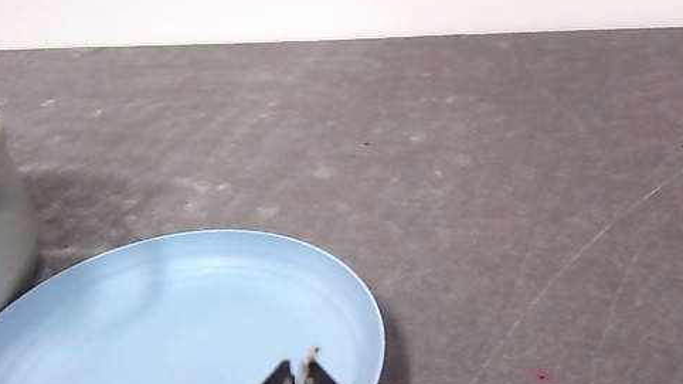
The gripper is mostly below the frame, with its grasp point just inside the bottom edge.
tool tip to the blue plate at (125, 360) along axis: 0.167 m
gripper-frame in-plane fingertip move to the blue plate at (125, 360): Left by 0.087 m / down by 0.096 m
